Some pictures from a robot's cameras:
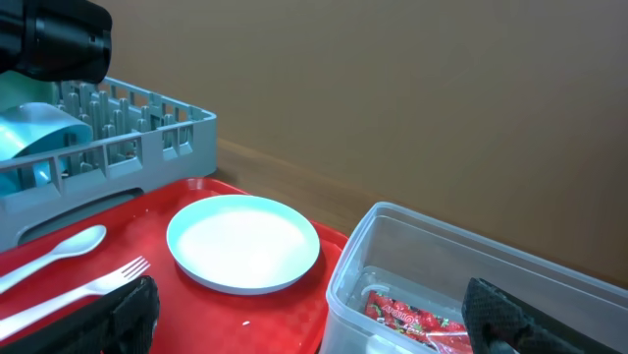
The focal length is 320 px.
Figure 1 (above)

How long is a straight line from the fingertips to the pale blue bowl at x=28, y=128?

Something like 37.1 cm.

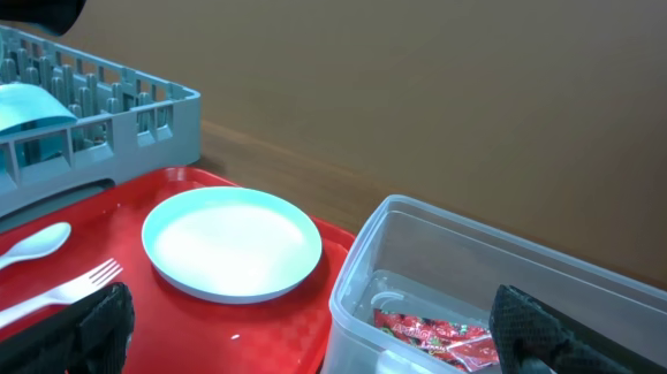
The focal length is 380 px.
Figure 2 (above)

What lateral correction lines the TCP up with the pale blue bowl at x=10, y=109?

Maybe 26.6 cm to the left.

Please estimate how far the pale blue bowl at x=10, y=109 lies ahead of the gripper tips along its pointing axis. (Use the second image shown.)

24.1 cm.

